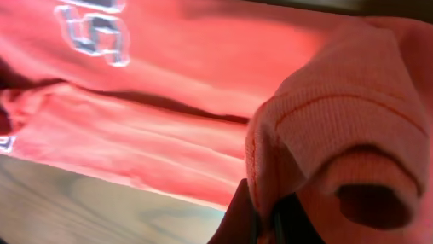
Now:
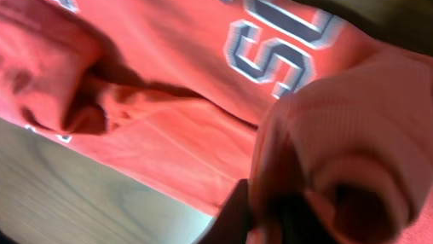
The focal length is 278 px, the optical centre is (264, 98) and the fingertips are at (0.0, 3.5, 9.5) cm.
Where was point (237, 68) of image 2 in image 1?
[78, 49]
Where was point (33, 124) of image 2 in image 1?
out of view
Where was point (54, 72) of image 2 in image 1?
out of view
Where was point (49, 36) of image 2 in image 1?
out of view
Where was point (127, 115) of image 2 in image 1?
[22, 112]
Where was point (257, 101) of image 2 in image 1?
[101, 73]
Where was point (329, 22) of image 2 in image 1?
out of view
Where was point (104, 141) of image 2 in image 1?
[29, 141]
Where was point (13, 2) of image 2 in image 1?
out of view
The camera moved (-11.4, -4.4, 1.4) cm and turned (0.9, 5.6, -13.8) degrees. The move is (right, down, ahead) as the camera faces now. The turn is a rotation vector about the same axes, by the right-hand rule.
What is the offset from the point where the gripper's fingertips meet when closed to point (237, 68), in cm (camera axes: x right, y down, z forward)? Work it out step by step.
Match in image 1: (78, 49)
Lens distortion: small
Without the rotation = (78, 49) rotated by (-0.9, -5.6, 13.8) degrees = (55, 1)
Shift in x = 55 − 237 = -182 px
Pixels from centre = 55 − 264 = -209 px
Depth = (focal length × move right − pixels from centre × move ahead) ÷ shift = (278 × (-11.4) − (-209) × 1.4) ÷ (-182) = (-3169.2 − (-292.6)) ÷ (-182) = -2876.6 ÷ (-182) = 15.8 cm
Right of the camera = (x − centre x) × depth ÷ focal length = (237 − 264) × 15.8 ÷ 278 = -1.5 cm
Down from the camera = (y − centre y) × depth ÷ focal length = (68 − 98) × 15.8 ÷ 278 = -1.7 cm
From the fingertips = (right, down, depth) − fingertips = (-1.5, -1.7, 15.8) − (0.0, 3.5, 9.5) = (-1.5, -5.2, 6.3) cm
Between the fingers? no
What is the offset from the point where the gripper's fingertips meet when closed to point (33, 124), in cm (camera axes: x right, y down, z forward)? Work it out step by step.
Match in image 1: out of view, so can't triangulate
Estimated depth ≈ 17.0 cm
Right of the camera ≈ -14.3 cm
Down from the camera ≈ 1.6 cm
From the fingertips = (right, down, depth) − fingertips = (-14.3, 1.6, 17.0) − (0.0, 3.5, 9.5) = (-14.3, -1.9, 7.5) cm
Between the fingers? no
